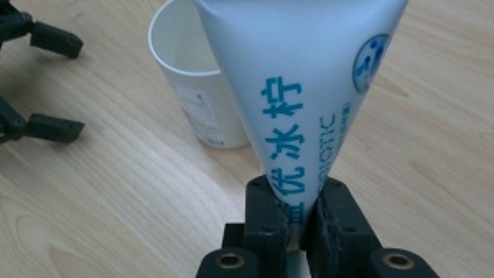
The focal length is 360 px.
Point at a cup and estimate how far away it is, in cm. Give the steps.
Position in the image: (177, 38)
Endpoints: (164, 6), (221, 146)
Size in pixels = √((221 - 164)² + (146 - 6)²) = 151 px
Physical size ≈ 10.5 cm
Depth = focal length × physical size / size in pixels = 360 × 10.5 / 151 = 25.0 cm
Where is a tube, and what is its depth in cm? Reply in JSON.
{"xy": [300, 35], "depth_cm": 5.8}
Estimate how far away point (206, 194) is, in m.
0.28
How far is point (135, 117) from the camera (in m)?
0.31
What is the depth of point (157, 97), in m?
0.32
